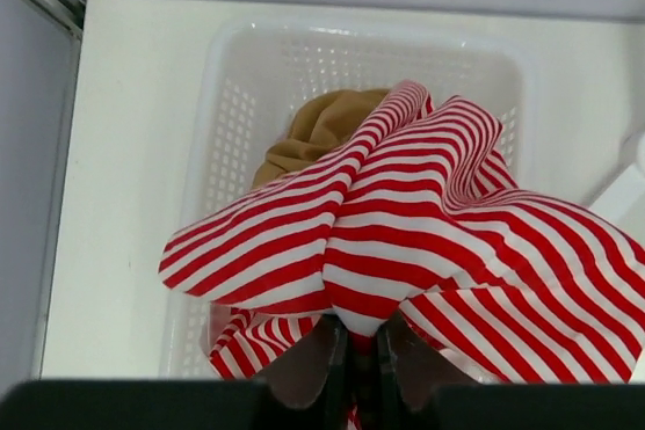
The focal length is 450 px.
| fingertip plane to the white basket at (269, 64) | 11.6 inches |
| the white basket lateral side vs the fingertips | left |
